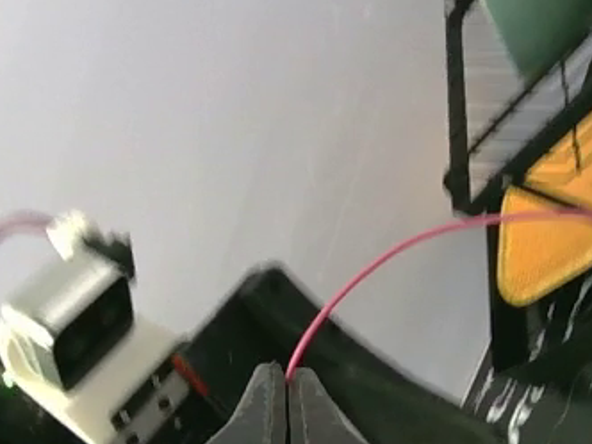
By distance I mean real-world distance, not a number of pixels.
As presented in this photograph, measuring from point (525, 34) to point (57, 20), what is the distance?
1.498ft

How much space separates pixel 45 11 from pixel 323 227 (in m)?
0.372

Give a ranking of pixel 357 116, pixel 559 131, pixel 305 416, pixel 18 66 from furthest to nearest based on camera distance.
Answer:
pixel 357 116
pixel 18 66
pixel 559 131
pixel 305 416

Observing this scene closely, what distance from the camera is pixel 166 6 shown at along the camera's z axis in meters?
0.734

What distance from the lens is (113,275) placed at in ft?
0.817

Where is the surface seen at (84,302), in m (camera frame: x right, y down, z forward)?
(-0.074, 0.028, 0.241)

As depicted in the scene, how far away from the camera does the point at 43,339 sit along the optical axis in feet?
0.783

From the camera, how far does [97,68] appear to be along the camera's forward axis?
0.727m

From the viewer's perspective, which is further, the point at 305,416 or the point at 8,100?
the point at 8,100

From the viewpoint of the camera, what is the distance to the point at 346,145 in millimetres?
816

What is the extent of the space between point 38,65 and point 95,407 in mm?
537

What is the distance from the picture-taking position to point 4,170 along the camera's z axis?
0.721 metres

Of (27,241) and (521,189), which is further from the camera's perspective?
(27,241)

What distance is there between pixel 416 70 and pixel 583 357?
14.58 inches

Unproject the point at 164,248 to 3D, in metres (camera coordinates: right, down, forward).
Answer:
(-0.147, 0.031, 0.783)

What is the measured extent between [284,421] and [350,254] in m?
0.743

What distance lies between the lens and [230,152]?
781 mm

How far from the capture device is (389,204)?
2.775 ft

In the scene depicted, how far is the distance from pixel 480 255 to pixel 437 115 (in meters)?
0.190

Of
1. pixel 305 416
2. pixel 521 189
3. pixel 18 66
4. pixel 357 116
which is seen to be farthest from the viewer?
pixel 357 116

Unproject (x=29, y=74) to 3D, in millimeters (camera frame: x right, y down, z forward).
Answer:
(-266, -147, 711)

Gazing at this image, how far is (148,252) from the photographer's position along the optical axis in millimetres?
778

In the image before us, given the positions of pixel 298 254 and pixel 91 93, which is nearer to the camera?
pixel 91 93
